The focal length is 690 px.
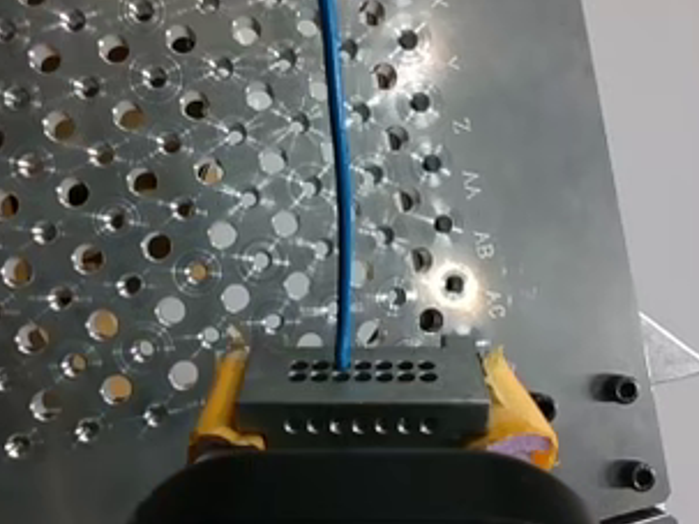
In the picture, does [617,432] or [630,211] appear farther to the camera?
[630,211]

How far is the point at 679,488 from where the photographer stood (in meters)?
0.258

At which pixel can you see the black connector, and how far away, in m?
(365,398), 0.107 m

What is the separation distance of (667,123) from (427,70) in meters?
0.098

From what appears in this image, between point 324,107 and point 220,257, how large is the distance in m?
0.057

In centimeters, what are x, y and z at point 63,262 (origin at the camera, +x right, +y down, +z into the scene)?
(-8.5, 0.0, 20.7)

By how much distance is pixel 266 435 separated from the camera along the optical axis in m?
0.109

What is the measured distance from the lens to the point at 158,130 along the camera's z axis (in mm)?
212

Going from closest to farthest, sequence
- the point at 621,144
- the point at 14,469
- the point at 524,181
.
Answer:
the point at 14,469 → the point at 524,181 → the point at 621,144

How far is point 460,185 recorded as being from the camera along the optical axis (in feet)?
0.747

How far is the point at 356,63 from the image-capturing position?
22.3 centimetres

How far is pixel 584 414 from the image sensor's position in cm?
23.3

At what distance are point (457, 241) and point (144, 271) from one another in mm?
100

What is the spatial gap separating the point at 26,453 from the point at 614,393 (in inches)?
7.30

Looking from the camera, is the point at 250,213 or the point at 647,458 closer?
the point at 250,213

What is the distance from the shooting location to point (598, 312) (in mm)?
235

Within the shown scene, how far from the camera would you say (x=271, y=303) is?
21.7cm

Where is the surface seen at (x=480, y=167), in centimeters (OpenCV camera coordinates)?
(4.3, -3.1, 22.9)

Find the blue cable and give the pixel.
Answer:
(342, 192)
